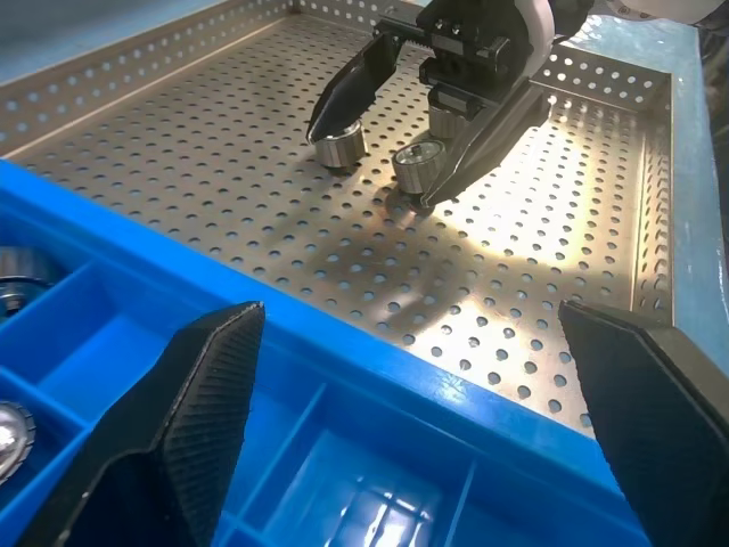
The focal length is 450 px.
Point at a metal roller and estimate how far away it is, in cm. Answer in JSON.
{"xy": [337, 150], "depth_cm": 30.4}
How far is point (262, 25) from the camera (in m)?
0.466
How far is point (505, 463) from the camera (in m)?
0.137
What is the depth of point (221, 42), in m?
0.425
